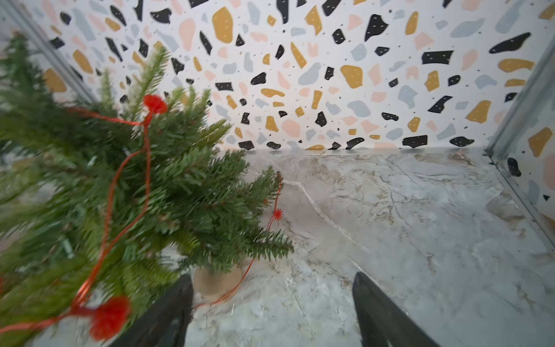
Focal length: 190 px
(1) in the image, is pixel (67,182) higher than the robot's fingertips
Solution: Yes.
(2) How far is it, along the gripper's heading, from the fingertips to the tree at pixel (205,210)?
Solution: Approx. 11.2 centimeters.
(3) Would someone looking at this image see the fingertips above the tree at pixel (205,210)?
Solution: No.
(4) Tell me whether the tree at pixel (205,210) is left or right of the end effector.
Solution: Left.
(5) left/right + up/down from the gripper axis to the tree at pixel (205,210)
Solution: Left by 7.7 centimeters; down by 4.4 centimeters.
